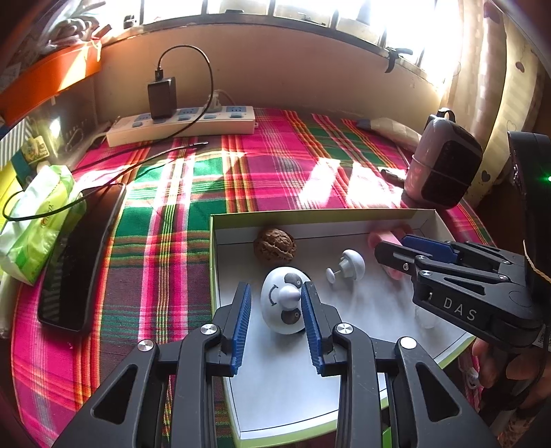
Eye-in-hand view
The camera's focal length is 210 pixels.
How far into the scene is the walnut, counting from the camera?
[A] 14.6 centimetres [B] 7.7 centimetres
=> A
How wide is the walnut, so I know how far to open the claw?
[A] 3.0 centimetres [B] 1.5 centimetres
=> A
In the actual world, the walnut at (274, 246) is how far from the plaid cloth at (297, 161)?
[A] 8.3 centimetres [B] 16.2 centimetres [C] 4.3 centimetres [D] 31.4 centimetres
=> B
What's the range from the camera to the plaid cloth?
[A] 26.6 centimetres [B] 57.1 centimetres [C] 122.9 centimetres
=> A
